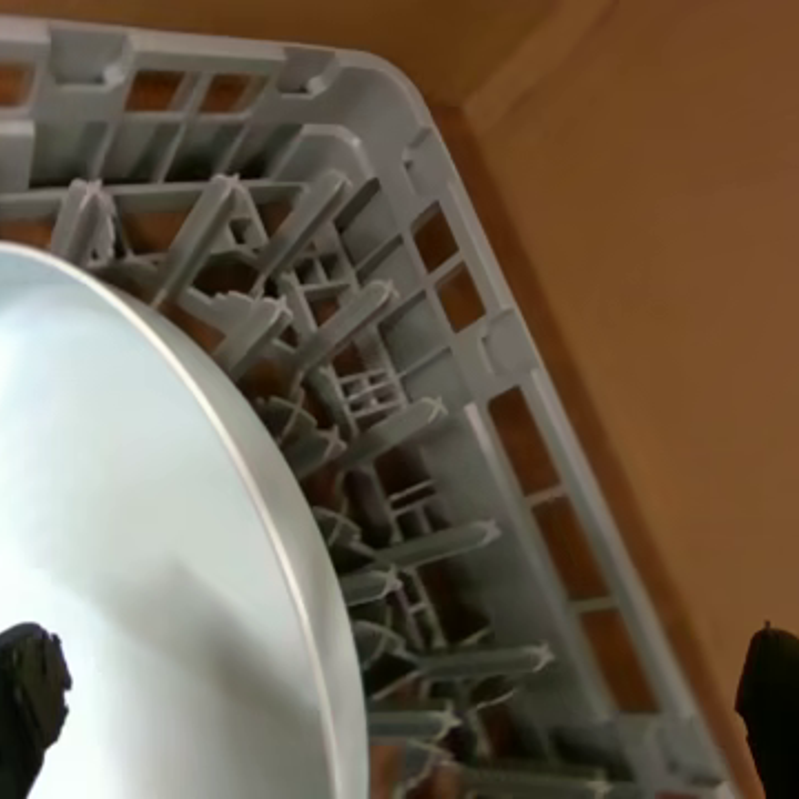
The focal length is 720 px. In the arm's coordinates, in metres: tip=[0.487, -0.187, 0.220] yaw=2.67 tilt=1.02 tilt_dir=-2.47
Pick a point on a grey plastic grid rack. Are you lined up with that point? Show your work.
Grey plastic grid rack: pixel (300, 178)
Where the gripper would land if it went straight down: (332, 673)
Offset right in the image ≈ 0.057 m (as if seen from straight overhead; perspective puts the point's pixel left of the landing spot)
Offset up in the image ≈ 0.256 m
Image right, in the arm's axes = (cos(yaw), sin(yaw)) = (cos(2.67), sin(2.67)) = (-0.891, 0.454)
Image up, in the arm's axes = (-sin(yaw), cos(yaw)) = (-0.454, -0.891)
Move = offset right * image right + offset up * image up = 0.057 * (-0.891, 0.454) + 0.256 * (-0.454, -0.891) = (-0.167, -0.202) m
New position = tip + move = (0.487, -0.187) + (-0.167, -0.202) = (0.320, -0.389) m
Distance to move = sqrt((-0.167)^2 + (-0.202)^2) = 0.262 m
Lined up (within 0.02 m)? 0.262 >= 0.02, so no
